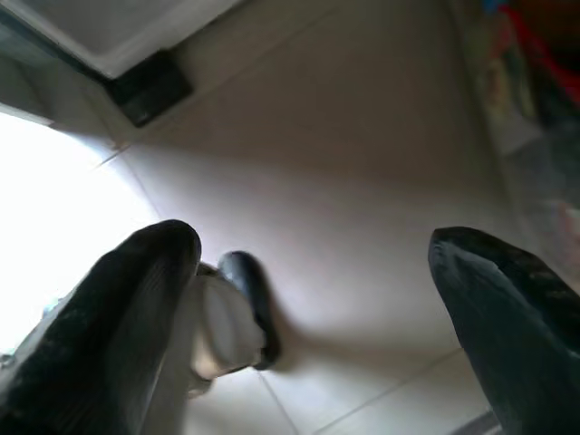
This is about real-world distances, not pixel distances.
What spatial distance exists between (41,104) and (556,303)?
2.482ft

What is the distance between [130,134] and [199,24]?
216 millimetres

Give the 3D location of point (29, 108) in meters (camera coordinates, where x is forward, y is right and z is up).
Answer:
(0.585, -0.419, 0.169)

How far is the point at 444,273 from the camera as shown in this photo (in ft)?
0.298

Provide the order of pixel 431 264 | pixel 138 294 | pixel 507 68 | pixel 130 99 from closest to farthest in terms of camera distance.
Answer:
pixel 138 294
pixel 431 264
pixel 507 68
pixel 130 99

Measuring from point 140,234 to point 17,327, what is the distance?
759 millimetres

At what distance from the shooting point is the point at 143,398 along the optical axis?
0.229ft

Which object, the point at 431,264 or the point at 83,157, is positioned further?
the point at 83,157

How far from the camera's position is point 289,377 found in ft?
2.069

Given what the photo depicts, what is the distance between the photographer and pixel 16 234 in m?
0.648

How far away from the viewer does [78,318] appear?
57 mm

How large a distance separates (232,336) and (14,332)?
580 mm

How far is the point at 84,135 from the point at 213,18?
11.73 inches

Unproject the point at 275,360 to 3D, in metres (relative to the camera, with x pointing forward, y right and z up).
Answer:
(0.631, -0.025, -0.254)

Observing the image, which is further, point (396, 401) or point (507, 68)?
point (396, 401)

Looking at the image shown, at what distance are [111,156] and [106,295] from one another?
0.648 meters

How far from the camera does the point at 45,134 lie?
2.092 ft

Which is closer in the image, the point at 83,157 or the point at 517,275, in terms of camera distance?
the point at 517,275

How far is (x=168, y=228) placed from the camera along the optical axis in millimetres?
90

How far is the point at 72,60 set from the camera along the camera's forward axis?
50.1 centimetres

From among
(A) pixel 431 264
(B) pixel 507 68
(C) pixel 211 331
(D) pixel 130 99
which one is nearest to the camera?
(A) pixel 431 264

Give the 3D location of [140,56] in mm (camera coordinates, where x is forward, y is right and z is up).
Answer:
(567, -234, 244)

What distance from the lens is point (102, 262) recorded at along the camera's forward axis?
0.069 m
